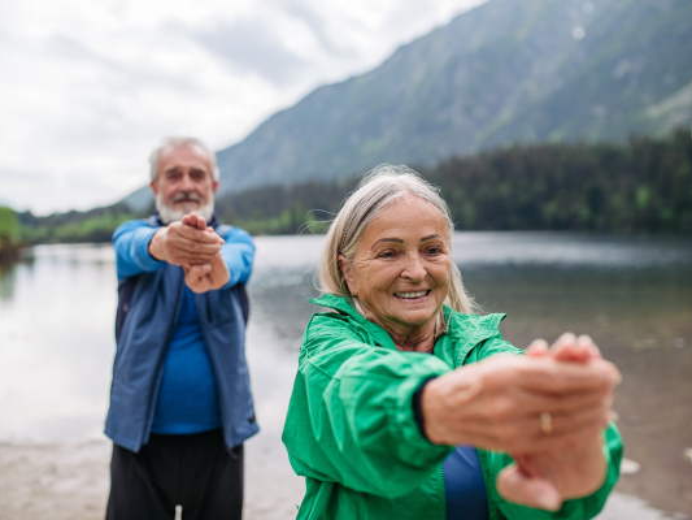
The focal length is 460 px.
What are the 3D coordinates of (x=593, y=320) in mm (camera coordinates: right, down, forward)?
(10258, 2501, 19000)

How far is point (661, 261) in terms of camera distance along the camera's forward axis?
3835 centimetres

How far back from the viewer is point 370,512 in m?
1.62

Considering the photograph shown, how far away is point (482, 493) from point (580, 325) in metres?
18.8

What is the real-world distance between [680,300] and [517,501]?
26329mm

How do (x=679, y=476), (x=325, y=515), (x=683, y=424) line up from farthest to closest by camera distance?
1. (x=683, y=424)
2. (x=679, y=476)
3. (x=325, y=515)

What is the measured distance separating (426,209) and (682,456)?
808 cm

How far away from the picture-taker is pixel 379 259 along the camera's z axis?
78.8 inches

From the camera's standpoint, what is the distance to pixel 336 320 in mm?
1960

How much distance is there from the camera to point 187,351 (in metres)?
3.40

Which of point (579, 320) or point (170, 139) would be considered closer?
point (170, 139)

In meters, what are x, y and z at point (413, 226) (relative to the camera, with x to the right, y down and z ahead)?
(0.29, -0.14, 1.97)

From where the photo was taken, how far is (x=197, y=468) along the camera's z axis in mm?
3373

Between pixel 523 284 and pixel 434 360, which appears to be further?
pixel 523 284

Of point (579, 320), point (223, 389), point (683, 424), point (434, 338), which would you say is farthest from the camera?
point (579, 320)

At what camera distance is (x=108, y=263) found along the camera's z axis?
6114 cm

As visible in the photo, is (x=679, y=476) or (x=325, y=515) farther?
(x=679, y=476)

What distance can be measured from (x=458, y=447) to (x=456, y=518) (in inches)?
9.6

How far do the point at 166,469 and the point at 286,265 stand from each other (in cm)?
4652

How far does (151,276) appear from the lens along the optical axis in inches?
133

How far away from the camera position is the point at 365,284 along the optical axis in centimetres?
207

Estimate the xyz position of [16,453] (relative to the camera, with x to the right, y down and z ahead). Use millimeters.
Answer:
(-5484, 3207, 7620)

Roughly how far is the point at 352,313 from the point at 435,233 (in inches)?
20.1
